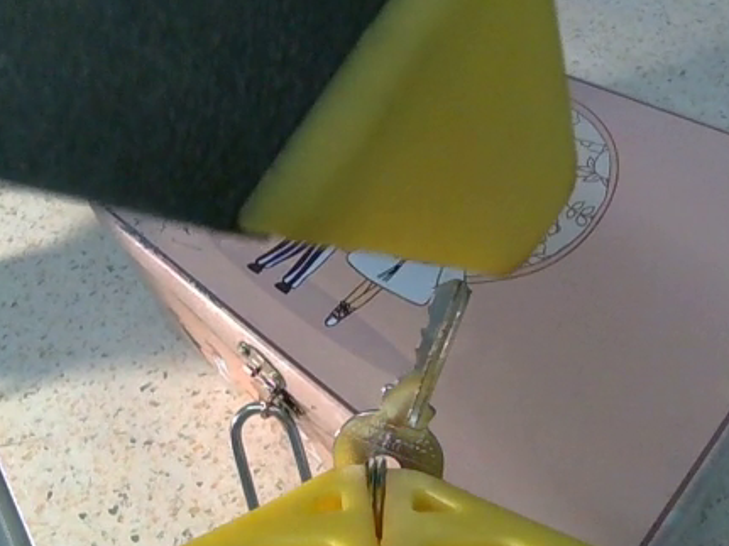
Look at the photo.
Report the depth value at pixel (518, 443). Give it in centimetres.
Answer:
about 17.6 cm
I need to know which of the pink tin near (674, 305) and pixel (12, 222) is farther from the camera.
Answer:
pixel (12, 222)
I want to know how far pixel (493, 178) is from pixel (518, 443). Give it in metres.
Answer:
about 0.128 m
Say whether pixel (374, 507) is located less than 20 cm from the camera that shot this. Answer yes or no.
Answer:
yes
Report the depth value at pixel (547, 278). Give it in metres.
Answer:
about 0.211 m
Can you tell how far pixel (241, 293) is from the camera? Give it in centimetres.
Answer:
about 22.6 cm
